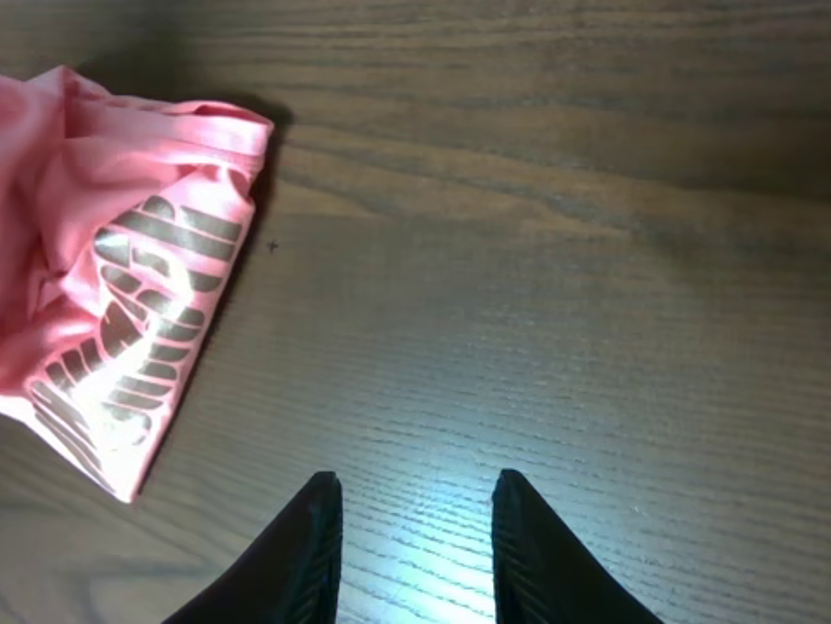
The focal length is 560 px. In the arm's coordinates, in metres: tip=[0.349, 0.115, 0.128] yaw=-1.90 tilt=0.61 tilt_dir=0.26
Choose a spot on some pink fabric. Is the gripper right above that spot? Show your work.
Pink fabric: at (63, 208)
Where the gripper would land: (544, 419)
Error right in the picture: about -0.233 m
Error up in the picture: about 0.097 m
Picture right, in the arm's axes = (cos(yaw), sin(yaw)) = (cos(-1.90), sin(-1.90)) = (-0.323, -0.946)
Picture up, in the arm's axes = (-sin(yaw), cos(yaw)) = (0.946, -0.323)
Move = error right * picture right + error up * picture up = -0.233 * (-0.323, -0.946) + 0.097 * (0.946, -0.323) = (0.167, 0.189) m
New position = tip + move = (0.349, 0.115) + (0.167, 0.189) = (0.516, 0.304) m
Length of the move = sqrt(0.167^2 + 0.189^2) = 0.252 m
Lined up (within 0.02 m)? 0.252 >= 0.02, so no
